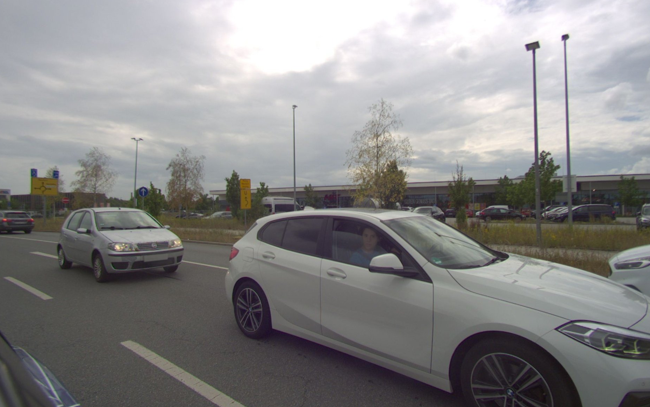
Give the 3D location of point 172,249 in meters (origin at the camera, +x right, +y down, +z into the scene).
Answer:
(-3.19, 0.94, 7.27)

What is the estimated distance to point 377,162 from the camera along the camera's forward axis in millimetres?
19153

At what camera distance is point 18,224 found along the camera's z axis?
21.3 metres

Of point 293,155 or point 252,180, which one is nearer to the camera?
point 252,180

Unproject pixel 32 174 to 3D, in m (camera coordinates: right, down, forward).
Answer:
(-23.39, -2.25, 27.66)

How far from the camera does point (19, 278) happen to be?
740cm

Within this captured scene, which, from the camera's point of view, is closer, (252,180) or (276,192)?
(252,180)

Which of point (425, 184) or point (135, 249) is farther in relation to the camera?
point (425, 184)

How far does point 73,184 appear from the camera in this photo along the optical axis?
3582 cm

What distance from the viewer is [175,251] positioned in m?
7.36

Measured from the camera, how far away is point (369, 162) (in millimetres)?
18331

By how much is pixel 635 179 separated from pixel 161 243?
67.2m

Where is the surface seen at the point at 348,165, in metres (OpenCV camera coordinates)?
(1.23, -1.97, 18.42)

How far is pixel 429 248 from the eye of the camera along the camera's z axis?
416 centimetres

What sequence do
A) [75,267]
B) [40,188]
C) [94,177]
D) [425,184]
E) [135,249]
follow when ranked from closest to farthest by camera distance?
[135,249], [75,267], [40,188], [94,177], [425,184]

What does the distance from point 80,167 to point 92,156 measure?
5.34ft

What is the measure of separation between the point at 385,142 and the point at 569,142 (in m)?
9.84

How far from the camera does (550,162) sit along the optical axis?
3213 cm

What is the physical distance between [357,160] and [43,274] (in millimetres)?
14046

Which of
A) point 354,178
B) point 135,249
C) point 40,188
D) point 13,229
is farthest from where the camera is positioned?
point 40,188

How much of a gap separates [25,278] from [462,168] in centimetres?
2093

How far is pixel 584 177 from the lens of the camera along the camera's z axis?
56.2 m

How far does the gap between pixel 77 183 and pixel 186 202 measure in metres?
15.7
